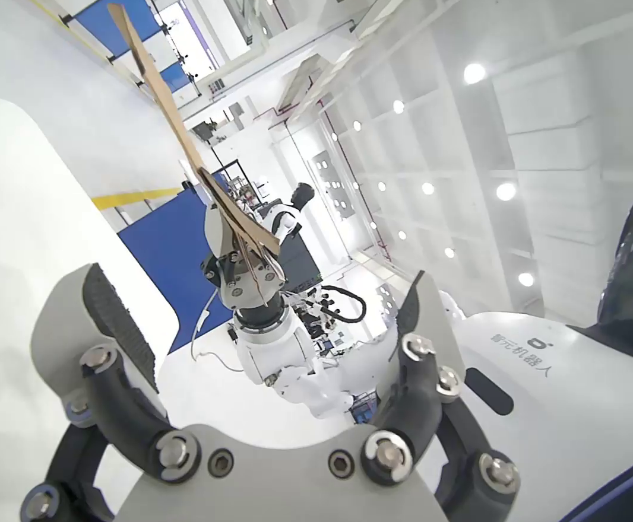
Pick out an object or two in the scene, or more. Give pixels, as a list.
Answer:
- carton [173, 120]

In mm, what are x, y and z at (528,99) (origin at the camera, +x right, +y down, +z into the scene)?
(2564, -1947, 3578)

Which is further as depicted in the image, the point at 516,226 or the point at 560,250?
the point at 516,226

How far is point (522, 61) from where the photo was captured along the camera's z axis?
3349mm

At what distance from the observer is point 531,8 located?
296.2 centimetres

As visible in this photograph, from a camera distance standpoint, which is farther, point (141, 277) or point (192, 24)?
point (192, 24)

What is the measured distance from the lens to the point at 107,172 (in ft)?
7.519

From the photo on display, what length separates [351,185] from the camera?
24.838ft

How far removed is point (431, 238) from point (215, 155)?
17.651 feet

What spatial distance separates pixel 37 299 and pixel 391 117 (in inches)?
250.37

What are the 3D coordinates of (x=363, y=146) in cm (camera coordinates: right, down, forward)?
(110.6, -272.8, 696.8)

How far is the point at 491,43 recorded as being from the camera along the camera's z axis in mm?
3517

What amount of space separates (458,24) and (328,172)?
13.295 ft

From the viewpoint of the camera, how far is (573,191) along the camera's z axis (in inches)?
146.81

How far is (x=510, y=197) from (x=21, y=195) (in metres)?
5.408

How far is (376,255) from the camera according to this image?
7929 mm

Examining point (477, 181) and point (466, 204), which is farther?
point (466, 204)

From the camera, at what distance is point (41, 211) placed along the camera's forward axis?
418mm
